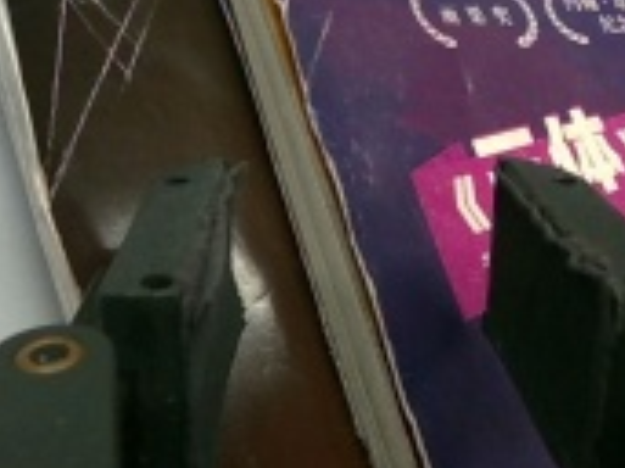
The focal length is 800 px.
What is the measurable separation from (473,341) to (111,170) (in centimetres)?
5.7

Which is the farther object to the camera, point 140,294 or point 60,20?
point 60,20

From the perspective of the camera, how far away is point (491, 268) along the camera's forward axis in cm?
10.7

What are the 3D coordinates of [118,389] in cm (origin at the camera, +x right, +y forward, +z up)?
(-1.6, 6.5, -1.2)

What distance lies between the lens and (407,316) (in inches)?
4.38

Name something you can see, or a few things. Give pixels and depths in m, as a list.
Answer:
- dark brown book [151,93]: 0.122 m

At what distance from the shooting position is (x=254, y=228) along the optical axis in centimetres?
12.1

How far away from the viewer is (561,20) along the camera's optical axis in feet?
0.514

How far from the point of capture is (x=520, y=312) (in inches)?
3.53

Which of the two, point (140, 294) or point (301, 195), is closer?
point (140, 294)

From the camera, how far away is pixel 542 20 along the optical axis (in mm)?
155

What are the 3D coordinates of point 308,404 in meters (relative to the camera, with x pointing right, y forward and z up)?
(-0.001, 0.113, -0.023)

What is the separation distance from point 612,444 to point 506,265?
25 millimetres

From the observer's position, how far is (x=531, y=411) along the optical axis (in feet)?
0.313

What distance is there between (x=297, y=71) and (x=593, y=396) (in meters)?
0.065

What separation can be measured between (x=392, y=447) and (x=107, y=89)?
6.6 cm

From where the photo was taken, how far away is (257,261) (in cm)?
11.9

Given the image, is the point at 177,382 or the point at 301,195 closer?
the point at 177,382
